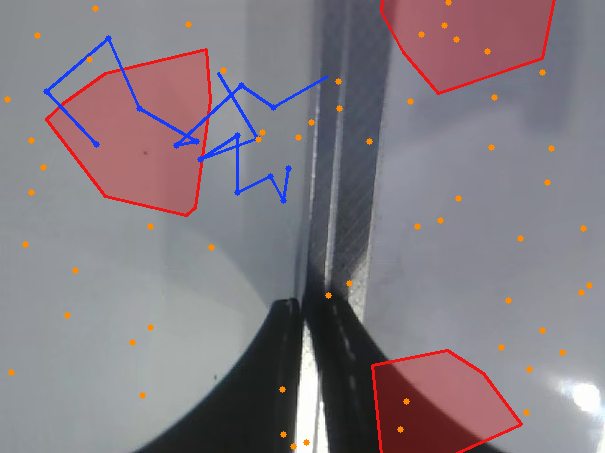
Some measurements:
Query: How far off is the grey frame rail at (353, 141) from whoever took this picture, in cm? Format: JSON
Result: {"answer_cm": 12.2}
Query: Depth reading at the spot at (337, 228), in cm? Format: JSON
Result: {"answer_cm": 12.8}
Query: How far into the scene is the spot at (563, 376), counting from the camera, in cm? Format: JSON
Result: {"answer_cm": 14.5}
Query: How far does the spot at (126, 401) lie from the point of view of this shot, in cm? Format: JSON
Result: {"answer_cm": 14.0}
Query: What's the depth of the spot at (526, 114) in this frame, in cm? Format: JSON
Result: {"answer_cm": 12.2}
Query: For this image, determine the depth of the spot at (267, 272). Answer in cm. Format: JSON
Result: {"answer_cm": 13.2}
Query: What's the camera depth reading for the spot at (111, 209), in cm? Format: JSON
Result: {"answer_cm": 12.4}
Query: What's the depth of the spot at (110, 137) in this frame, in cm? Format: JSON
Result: {"answer_cm": 11.9}
